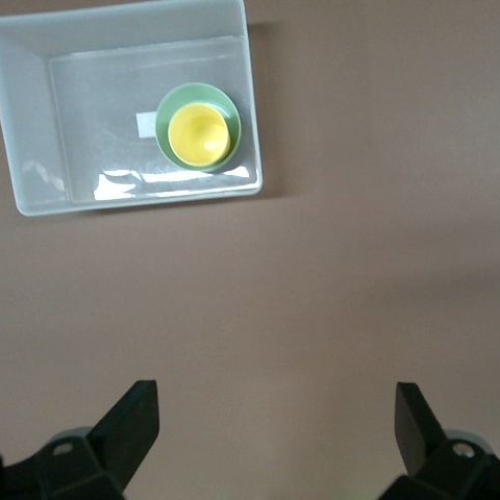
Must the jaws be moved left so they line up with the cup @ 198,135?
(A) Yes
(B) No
A

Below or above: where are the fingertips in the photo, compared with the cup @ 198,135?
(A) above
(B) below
B

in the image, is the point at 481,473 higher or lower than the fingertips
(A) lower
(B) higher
A

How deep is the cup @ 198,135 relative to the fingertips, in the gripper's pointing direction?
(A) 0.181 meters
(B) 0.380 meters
B

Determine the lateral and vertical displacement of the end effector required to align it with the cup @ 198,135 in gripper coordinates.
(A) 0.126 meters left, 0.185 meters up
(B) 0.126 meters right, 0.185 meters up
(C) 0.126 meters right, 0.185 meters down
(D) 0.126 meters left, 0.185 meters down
A

